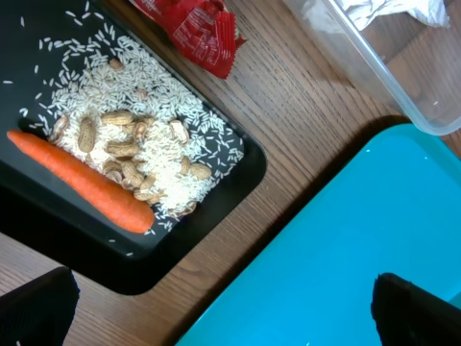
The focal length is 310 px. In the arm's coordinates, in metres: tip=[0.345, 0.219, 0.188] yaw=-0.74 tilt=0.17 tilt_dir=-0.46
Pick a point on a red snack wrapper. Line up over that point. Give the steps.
Red snack wrapper: pixel (198, 23)
Where the gripper would land: (190, 125)
Error right in the picture ≈ 0.006 m
Error up in the picture ≈ 0.078 m
Picture right, in the arm's axes = (cos(yaw), sin(yaw)) = (cos(-0.74), sin(-0.74)) = (0.738, -0.674)
Picture up, in the arm's axes = (-sin(yaw), cos(yaw)) = (0.674, 0.738)
Move = error right × picture right + error up × picture up = 0.006 × (0.738, -0.674) + 0.078 × (0.674, 0.738) = (0.057, 0.054) m
Target = tip + move = (0.345, 0.219) + (0.057, 0.054) = (0.402, 0.273) m
Length of the move = √(0.057² + 0.054²) = 0.079 m
Lined up before moving (within 0.02 m)? 0.079 ≥ 0.02, so no
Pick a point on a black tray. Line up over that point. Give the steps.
Black tray: pixel (6, 191)
Where the gripper would land: (190, 125)
Error right in the picture ≈ -0.160 m
Error up in the picture ≈ -0.054 m
Picture right, in the arm's axes = (cos(yaw), sin(yaw)) = (cos(-0.74), sin(-0.74)) = (0.738, -0.674)
Picture up, in the arm's axes = (-sin(yaw), cos(yaw)) = (0.674, 0.738)
Move = error right × picture right + error up × picture up = -0.160 × (0.738, -0.674) + (-0.054) × (0.674, 0.738) = (-0.154, 0.068) m
Target = tip + move = (0.345, 0.219) + (-0.154, 0.068) = (0.191, 0.287) m
Length of the move = √((-0.154)² + 0.068²) = 0.168 m
Lined up before moving (within 0.02 m)? 0.168 ≥ 0.02, so no
